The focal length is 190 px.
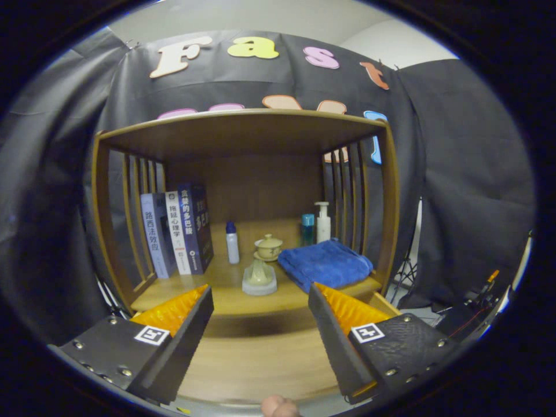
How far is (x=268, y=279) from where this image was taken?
1.191ft

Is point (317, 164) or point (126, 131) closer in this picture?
point (126, 131)

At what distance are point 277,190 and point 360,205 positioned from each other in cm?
27.7

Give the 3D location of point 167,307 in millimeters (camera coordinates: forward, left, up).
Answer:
(88, 68, -71)

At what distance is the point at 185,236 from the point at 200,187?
0.171 meters

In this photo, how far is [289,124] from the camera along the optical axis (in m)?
0.327

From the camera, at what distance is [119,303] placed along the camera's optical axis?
45.5 cm

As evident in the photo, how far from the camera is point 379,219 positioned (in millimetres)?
777

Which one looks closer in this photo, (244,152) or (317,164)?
(244,152)

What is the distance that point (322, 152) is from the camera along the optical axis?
1.936ft

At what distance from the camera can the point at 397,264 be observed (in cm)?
92.5

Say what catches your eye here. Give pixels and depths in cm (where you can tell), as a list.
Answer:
- white pump bottle (323, 222): 56.6 cm
- lidded tea cup (269, 247): 50.8 cm
- blue cap (230, 227): 51.5 cm
- wooden cabinet (242, 128): 33.3 cm
- clear glass pitcher (259, 278)
- folded blue towel (325, 263): 38.1 cm

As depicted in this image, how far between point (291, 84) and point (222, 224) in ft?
2.208

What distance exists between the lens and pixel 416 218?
86.6cm

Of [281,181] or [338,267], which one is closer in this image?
[338,267]

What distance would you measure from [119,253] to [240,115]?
14.03 inches

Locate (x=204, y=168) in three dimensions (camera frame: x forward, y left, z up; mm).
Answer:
(569, 236, 150)

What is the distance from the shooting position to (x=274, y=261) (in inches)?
20.57
